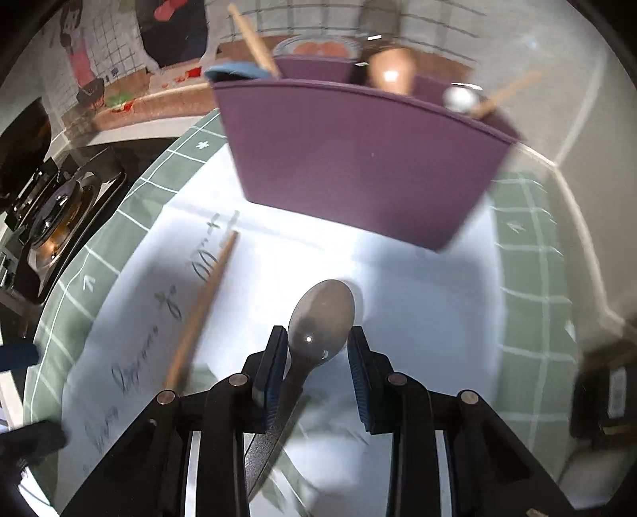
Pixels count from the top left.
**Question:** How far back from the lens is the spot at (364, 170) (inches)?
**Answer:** About 5.3 in.

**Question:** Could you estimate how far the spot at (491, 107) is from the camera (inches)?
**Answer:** About 4.3 in.

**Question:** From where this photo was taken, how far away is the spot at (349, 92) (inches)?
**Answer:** About 3.7 in.

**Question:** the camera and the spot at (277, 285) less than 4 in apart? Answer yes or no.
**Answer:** No.

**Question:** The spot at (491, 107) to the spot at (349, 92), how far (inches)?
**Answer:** About 4.4 in.

